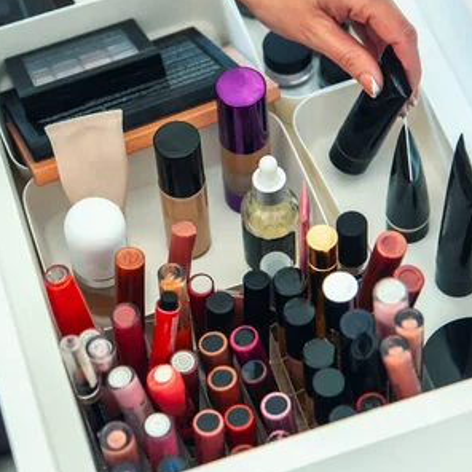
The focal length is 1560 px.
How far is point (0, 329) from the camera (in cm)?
96.5
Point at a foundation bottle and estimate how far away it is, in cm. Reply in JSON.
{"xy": [241, 129], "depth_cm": 111.3}
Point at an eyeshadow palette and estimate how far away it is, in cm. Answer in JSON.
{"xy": [131, 88], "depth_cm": 118.1}
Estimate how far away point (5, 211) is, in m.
1.063
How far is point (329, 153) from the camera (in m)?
1.195
